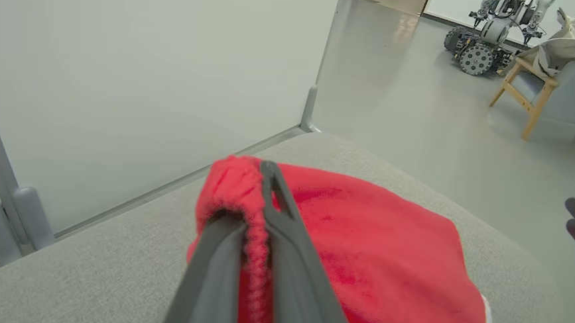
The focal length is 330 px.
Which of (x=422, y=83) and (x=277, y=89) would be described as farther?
(x=422, y=83)

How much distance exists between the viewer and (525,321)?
0.451 m

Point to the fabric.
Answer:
(384, 271)

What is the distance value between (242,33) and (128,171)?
44.7cm

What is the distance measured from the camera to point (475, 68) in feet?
8.522

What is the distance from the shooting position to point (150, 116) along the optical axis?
716 mm

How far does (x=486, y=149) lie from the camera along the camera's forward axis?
1.712m

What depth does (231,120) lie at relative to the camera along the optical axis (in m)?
0.955

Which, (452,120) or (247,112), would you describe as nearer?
(247,112)

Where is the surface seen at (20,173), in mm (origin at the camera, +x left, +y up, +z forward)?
(507, -23, 551)

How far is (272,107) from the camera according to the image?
1.083m

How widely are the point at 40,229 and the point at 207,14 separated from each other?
59.8 centimetres

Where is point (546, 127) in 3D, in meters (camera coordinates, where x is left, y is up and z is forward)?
(-1.559, 0.208, 2.109)

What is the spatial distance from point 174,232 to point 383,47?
2836 millimetres

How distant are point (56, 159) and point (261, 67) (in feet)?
1.908

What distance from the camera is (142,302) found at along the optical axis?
1.088 feet

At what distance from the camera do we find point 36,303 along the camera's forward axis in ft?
1.009

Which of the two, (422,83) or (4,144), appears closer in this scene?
(4,144)
